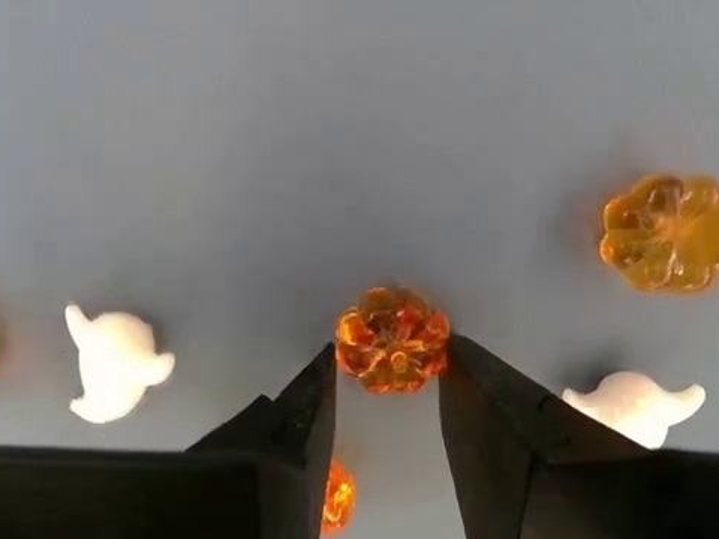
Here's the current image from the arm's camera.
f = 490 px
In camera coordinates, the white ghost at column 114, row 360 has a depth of 10cm.
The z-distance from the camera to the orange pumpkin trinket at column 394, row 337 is 10cm.
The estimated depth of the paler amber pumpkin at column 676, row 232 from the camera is 10cm.
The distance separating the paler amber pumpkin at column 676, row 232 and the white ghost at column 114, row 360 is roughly 11cm.
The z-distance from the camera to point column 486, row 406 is 7cm.
